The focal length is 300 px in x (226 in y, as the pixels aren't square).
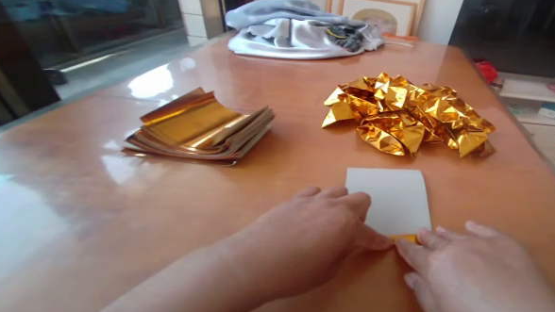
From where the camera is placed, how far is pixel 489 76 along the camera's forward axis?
108.9 cm

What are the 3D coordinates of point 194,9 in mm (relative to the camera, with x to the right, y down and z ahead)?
(-380, -876, 1446)

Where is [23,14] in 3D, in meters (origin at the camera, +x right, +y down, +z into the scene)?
(-0.697, -0.563, 1.108)

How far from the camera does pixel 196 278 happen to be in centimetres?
24.5

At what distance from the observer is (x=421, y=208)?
1.192 feet

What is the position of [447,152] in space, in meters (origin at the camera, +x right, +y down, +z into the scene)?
(0.264, 0.006, 0.447)

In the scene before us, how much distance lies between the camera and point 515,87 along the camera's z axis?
1122mm

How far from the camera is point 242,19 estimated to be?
0.94 m

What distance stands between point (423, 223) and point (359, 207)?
0.340 feet

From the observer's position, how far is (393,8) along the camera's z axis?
125.0 centimetres

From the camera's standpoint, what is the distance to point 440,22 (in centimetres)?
114.6

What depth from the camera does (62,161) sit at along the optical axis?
1.763ft

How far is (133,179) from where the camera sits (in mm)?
492

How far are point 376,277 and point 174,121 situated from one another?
1.231 feet
